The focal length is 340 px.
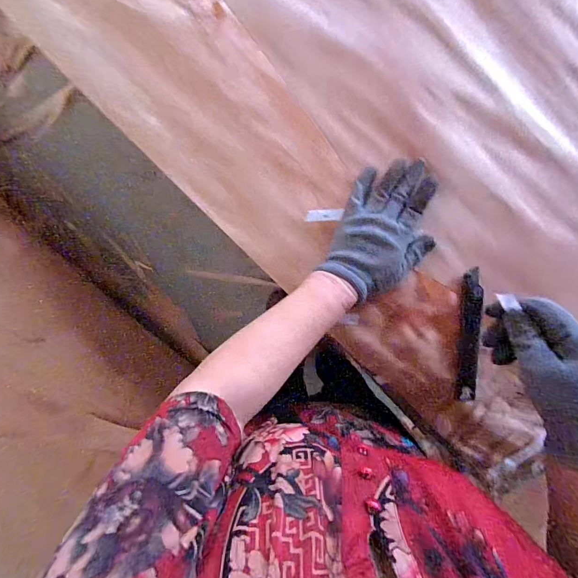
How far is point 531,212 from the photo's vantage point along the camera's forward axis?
38.3 centimetres

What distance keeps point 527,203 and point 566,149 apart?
70mm

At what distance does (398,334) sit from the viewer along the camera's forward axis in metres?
0.432

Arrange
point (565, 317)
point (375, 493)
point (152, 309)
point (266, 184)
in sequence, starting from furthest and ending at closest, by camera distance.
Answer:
point (152, 309) > point (266, 184) > point (565, 317) > point (375, 493)

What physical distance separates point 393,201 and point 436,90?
129mm

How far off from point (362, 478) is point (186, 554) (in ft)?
0.412

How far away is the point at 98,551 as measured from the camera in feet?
0.588

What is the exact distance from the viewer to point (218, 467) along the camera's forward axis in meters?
0.250

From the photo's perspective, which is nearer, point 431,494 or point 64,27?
point 431,494

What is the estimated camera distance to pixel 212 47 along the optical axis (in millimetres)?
397

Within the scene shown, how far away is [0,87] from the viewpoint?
1287 mm

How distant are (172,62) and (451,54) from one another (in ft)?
1.065

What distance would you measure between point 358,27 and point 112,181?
4.242ft

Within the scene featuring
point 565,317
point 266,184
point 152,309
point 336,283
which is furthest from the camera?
point 152,309

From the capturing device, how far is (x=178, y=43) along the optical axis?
1.322 ft

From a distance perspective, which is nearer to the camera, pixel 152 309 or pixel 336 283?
pixel 336 283

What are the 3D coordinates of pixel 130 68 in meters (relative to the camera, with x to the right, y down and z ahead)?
(-0.201, -0.279, 0.424)

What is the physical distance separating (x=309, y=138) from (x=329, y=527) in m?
0.380

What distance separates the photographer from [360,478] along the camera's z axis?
246 mm

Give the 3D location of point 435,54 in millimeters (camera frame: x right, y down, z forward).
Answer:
(161, -258, 365)

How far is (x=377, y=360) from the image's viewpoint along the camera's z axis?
1.464ft

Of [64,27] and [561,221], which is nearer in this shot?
[561,221]

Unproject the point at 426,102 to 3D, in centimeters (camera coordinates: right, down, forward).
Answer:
(15.4, -20.9, 37.3)
